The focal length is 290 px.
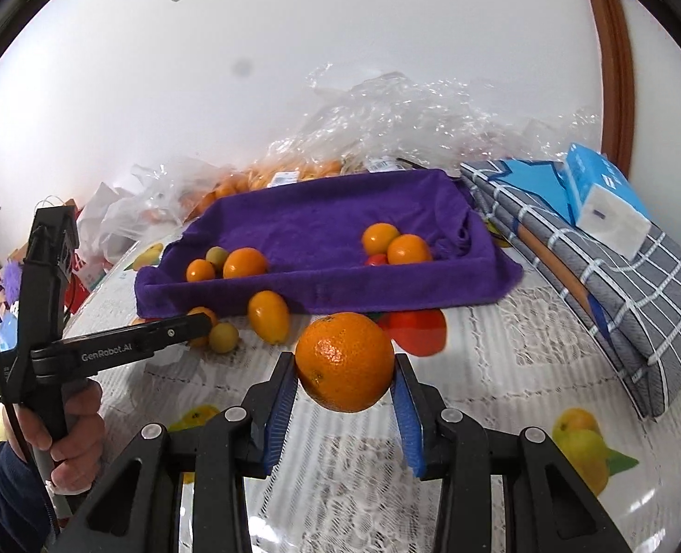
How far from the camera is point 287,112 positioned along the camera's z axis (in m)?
0.461

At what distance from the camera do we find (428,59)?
1.202ft

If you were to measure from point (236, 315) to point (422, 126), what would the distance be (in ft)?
1.282

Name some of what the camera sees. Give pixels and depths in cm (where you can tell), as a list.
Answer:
- large orange (345,361): 10.1 cm
- tablecloth (501,344): 17.4 cm
- folded grey checked cloth (617,288)
- small yellow-green fruit (223,337): 20.8 cm

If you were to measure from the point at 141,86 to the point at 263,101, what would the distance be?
0.332 metres

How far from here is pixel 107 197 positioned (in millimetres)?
466

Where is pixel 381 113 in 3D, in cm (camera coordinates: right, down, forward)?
(6.6, -27.1, 41.6)

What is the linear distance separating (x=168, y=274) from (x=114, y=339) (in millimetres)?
168

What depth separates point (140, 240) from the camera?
0.456 meters

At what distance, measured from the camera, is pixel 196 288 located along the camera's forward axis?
0.232 m

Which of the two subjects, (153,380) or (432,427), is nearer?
(432,427)

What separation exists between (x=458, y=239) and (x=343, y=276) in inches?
4.28

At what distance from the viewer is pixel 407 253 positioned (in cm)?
21.3

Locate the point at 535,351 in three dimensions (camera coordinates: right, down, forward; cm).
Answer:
(13.6, 5.1, 16.1)

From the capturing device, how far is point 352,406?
0.105m

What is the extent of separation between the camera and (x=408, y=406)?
0.082 meters

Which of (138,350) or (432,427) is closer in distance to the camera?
(432,427)

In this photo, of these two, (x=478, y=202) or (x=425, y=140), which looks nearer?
(x=478, y=202)
